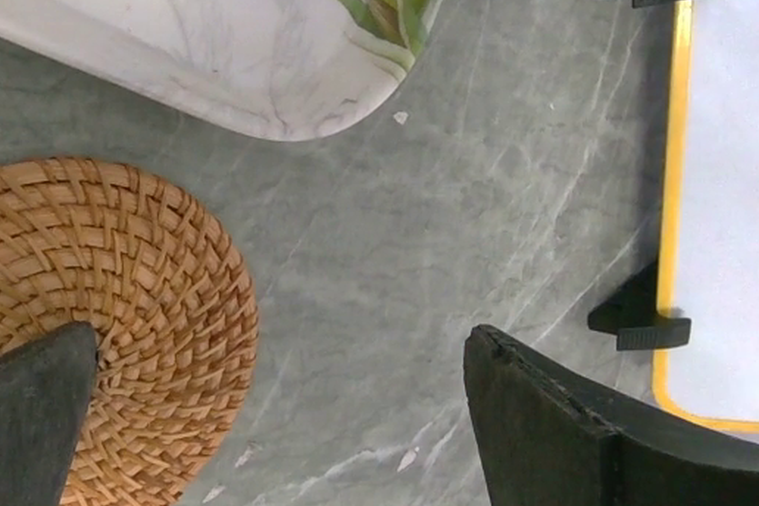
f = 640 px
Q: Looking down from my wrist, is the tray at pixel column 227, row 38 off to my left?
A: yes
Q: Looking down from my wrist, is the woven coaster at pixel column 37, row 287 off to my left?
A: yes
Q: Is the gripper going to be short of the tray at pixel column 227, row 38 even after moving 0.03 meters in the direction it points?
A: yes
